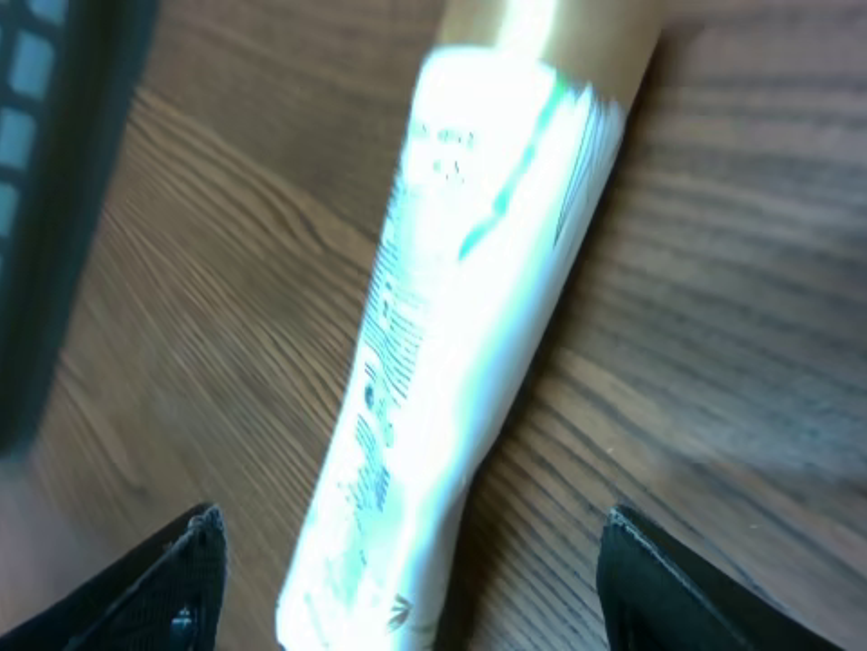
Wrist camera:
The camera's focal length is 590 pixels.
Prompt: What's the distance from the claw tips to the tube in m?
Response: About 0.089 meters.

